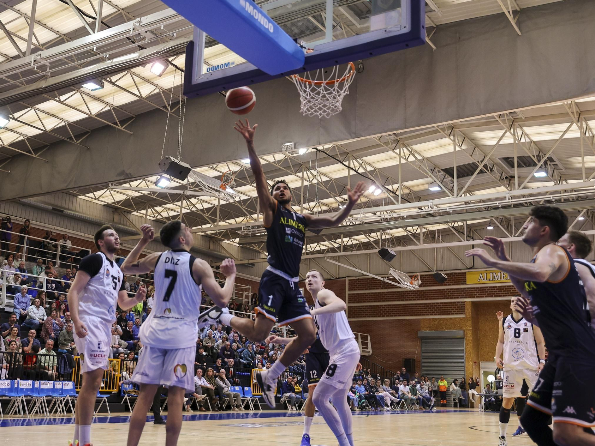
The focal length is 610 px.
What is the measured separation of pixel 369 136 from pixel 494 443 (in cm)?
967

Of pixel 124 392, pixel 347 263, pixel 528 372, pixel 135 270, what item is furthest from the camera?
pixel 347 263

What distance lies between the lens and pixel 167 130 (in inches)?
821

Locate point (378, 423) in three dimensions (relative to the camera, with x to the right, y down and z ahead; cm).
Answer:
(197, 491, 1494)

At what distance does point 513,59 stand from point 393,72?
10.5ft

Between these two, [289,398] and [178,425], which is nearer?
[178,425]

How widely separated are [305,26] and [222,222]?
24.6 m

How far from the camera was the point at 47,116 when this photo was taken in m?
22.0

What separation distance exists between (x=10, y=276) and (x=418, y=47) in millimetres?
15086

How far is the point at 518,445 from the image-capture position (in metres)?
8.86

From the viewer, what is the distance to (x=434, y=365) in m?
36.6

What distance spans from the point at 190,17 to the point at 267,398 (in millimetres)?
3940

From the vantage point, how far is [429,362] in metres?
36.9

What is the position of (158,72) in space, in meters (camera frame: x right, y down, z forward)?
(-3.69, -4.00, 16.19)

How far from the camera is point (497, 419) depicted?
804 inches

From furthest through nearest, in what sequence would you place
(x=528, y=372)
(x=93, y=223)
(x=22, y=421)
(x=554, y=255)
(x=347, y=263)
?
(x=347, y=263), (x=93, y=223), (x=22, y=421), (x=528, y=372), (x=554, y=255)

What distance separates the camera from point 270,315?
529cm

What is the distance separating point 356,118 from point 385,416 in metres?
9.84

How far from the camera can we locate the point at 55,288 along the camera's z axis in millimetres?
21489

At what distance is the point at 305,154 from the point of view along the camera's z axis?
24111mm

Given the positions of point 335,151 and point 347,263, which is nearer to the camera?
point 335,151

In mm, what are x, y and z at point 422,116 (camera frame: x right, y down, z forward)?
(3351, -2838, 16382)

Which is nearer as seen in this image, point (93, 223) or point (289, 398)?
point (289, 398)
